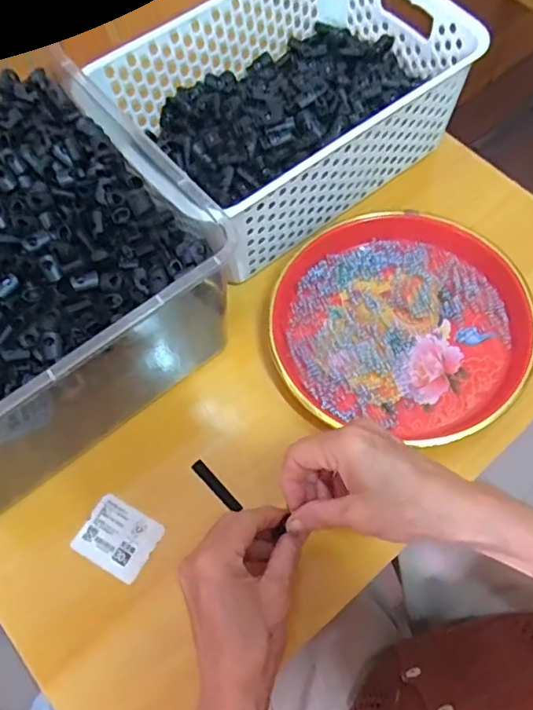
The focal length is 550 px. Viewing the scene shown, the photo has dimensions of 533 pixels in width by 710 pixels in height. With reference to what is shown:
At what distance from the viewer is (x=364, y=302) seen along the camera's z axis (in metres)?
0.50

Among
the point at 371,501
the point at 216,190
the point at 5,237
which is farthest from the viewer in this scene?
the point at 216,190

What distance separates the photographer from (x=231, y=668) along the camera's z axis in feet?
0.98

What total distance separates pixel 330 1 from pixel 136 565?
56.8cm

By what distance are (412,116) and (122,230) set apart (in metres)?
0.26

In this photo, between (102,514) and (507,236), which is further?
(507,236)

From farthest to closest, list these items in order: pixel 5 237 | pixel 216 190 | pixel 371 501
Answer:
pixel 216 190, pixel 5 237, pixel 371 501

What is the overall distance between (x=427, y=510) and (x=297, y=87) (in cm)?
40.8

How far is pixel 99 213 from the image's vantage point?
1.459ft

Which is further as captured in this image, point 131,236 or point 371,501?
point 131,236

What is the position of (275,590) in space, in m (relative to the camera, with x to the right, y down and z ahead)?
(0.006, 0.143, 0.325)

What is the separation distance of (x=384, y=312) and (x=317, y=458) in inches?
7.89

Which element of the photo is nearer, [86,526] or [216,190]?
[86,526]

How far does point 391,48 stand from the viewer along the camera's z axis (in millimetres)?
574

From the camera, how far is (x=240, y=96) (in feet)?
1.78

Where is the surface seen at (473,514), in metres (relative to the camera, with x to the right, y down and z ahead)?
(0.119, 0.091, 0.304)

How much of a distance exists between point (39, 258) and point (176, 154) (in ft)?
0.59

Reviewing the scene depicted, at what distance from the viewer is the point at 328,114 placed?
1.724 ft

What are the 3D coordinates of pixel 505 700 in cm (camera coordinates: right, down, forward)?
(13.9, 20.1, 29.9)

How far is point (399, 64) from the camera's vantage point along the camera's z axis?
0.58 meters

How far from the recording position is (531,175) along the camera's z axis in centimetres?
117.6

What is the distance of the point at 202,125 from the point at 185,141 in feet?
0.08

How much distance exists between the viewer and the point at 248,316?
0.51m
